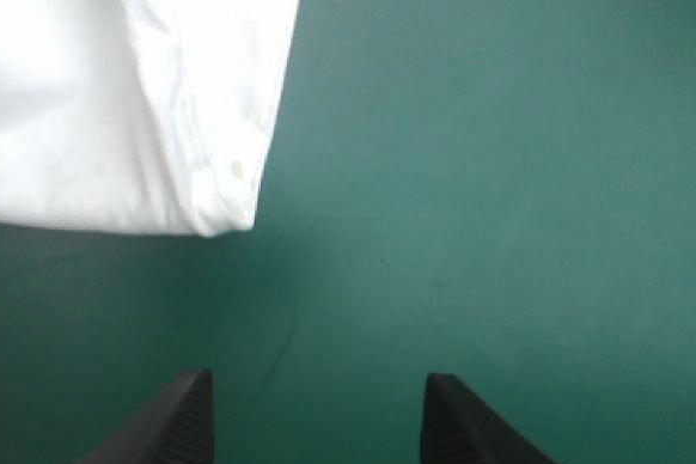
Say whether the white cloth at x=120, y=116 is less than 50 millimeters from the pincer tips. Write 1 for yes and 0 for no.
0
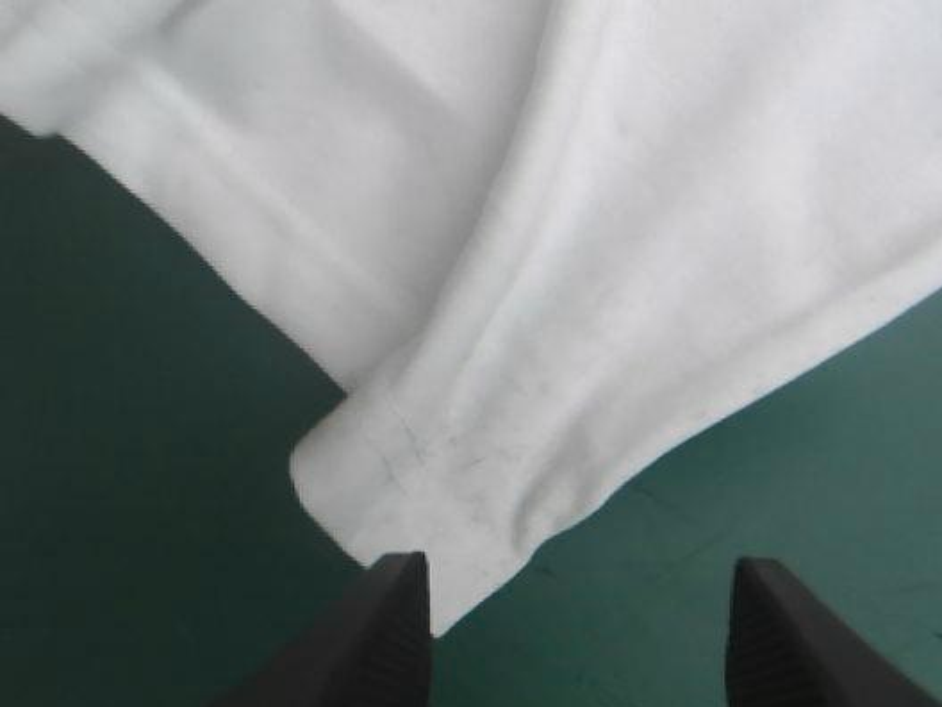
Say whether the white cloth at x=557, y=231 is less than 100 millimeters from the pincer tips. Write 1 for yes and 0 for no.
1
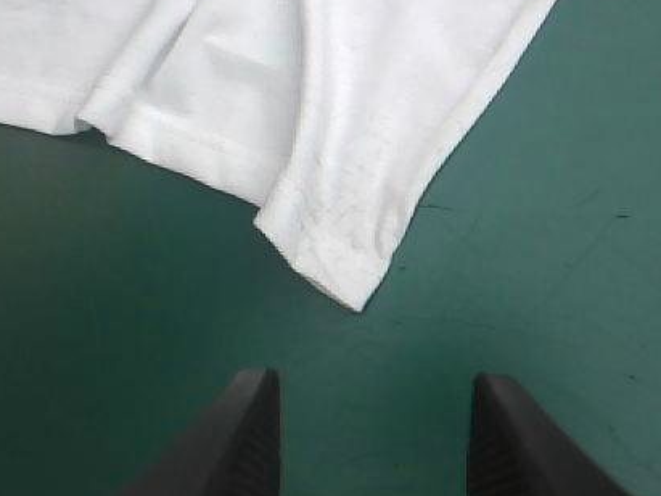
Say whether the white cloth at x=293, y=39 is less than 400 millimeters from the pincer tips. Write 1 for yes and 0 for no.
1
